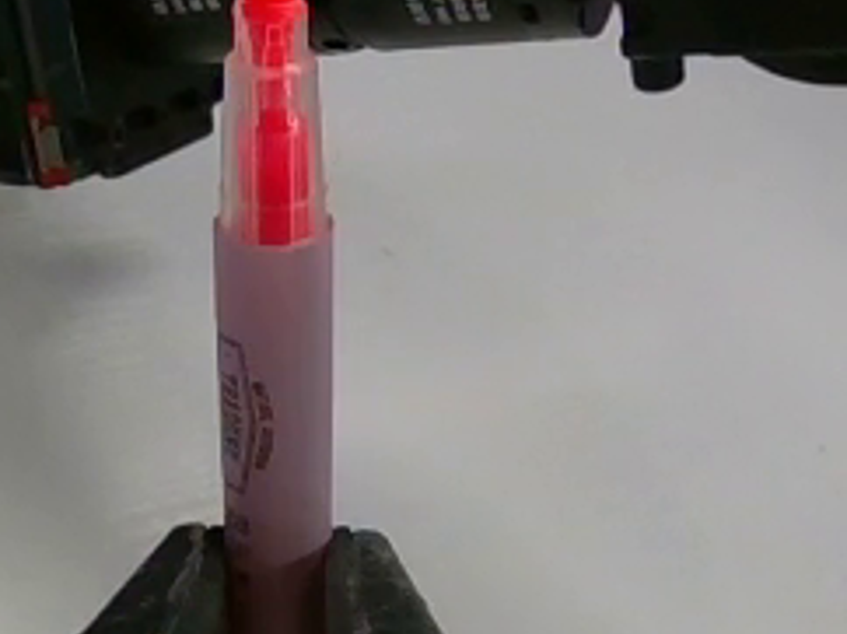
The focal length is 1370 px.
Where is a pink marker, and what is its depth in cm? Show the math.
Position in the image: (271, 236)
Edge pixels: (222, 380), (330, 380)
Size in the image = 330 - 222 = 108 px
Physical size ≈ 1.0 cm
Distance = focal length × physical size / size in the image = 1370 × 1.0 / 108 = 12.7 cm
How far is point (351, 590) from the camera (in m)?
0.120
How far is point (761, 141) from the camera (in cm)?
59.1
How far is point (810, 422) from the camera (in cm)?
49.5
